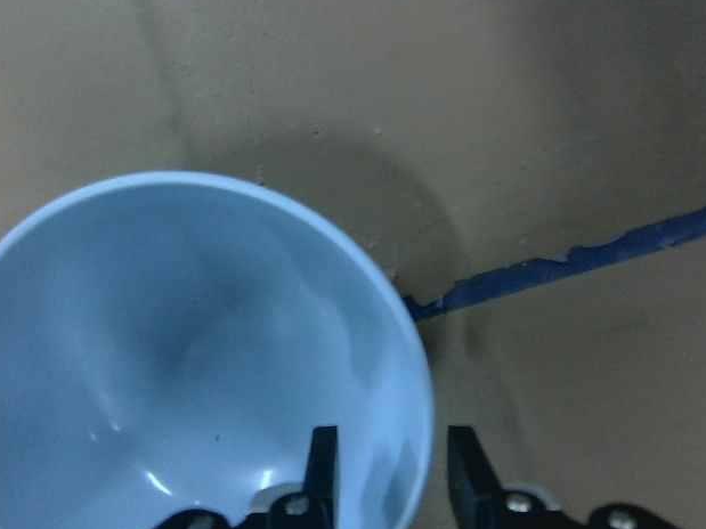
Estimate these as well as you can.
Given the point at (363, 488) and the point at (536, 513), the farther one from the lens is the point at (363, 488).
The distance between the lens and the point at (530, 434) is 0.205 m.
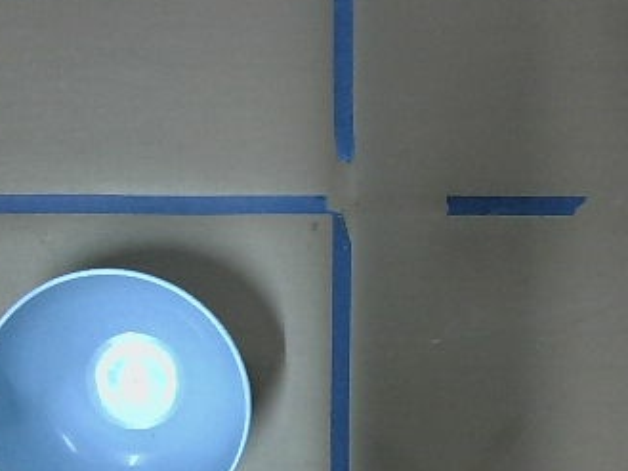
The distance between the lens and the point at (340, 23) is 0.446 m.
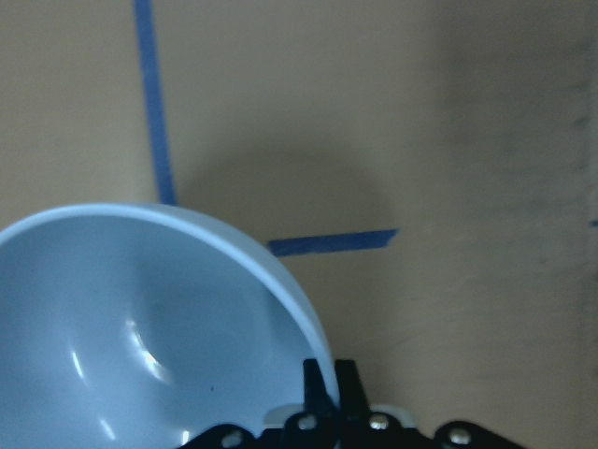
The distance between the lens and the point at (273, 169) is 0.238 m.
